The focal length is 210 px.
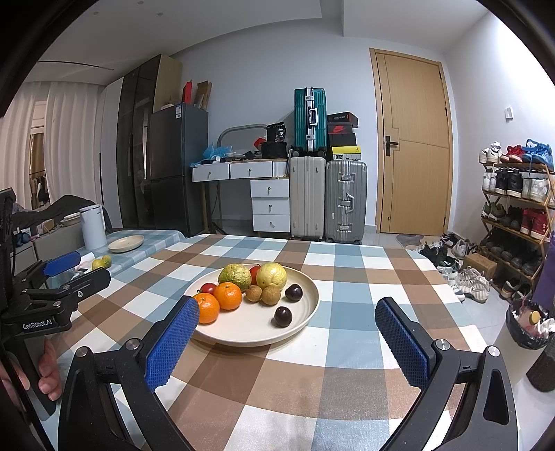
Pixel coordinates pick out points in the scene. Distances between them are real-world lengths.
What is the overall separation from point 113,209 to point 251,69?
293.5 cm

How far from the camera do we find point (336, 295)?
0.343 meters

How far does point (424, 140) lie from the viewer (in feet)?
6.769

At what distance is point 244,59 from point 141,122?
1603mm

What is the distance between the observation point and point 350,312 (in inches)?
11.63

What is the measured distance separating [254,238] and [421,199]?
8.278ft

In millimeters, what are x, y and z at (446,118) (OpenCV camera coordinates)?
(2132, -1631, 1892)

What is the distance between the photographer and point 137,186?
7.662 ft

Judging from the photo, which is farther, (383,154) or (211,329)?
(383,154)

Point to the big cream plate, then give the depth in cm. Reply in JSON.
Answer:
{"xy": [305, 309], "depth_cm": 29.6}

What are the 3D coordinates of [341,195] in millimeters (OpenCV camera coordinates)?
(483, -396, 1823)

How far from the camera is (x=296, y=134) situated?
5.967ft

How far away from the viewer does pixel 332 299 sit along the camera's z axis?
1.088 feet

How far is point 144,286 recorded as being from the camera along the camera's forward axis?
1.143 feet

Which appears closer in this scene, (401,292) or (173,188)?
(401,292)

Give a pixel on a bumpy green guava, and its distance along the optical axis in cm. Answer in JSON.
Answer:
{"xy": [235, 277], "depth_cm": 32.2}

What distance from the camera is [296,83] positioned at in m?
2.086

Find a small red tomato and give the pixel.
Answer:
(208, 288)

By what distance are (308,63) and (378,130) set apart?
1229 mm

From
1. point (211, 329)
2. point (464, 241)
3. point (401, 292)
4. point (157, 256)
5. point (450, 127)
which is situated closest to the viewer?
point (211, 329)
